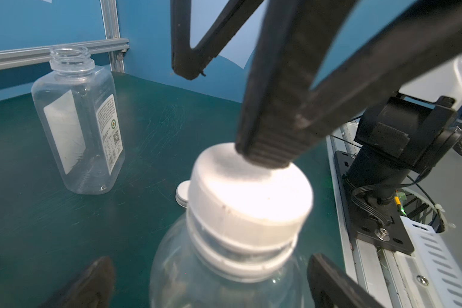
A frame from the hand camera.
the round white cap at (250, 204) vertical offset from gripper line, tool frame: 5 cm up.
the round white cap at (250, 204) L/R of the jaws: Right.
